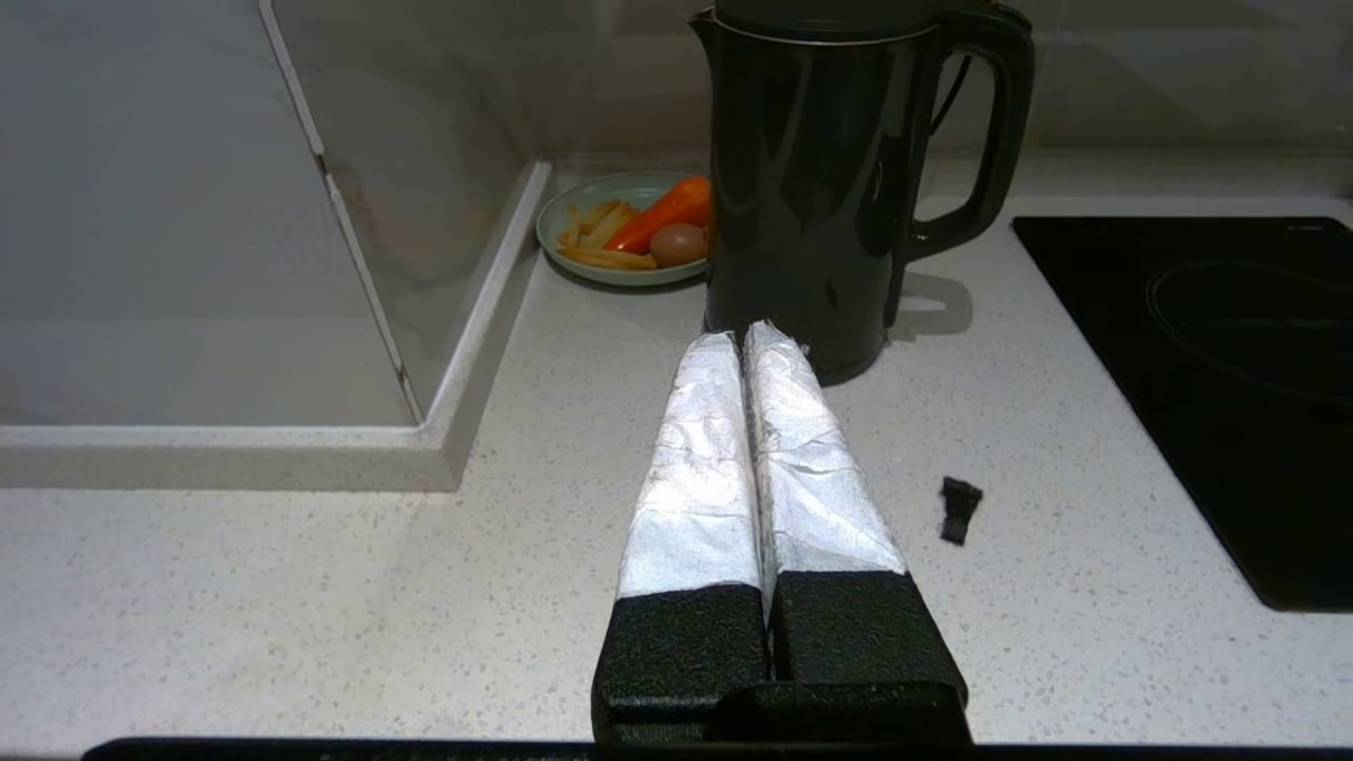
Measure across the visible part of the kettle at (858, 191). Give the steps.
Real size ~ 18.5 cm
Edge pixels: (711, 191), (1007, 191)
Apparent size = 1007 - 711 = 296 px
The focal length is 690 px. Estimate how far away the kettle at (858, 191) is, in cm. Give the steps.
Distance = focal length * real size / apparent size = 690 * 18.5 / 296 = 43.1 cm
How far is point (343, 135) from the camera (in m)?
0.322
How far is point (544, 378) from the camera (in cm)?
51.5
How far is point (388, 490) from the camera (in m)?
0.434
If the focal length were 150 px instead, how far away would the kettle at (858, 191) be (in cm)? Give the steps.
Distance = focal length * real size / apparent size = 150 * 18.5 / 296 = 9.4 cm
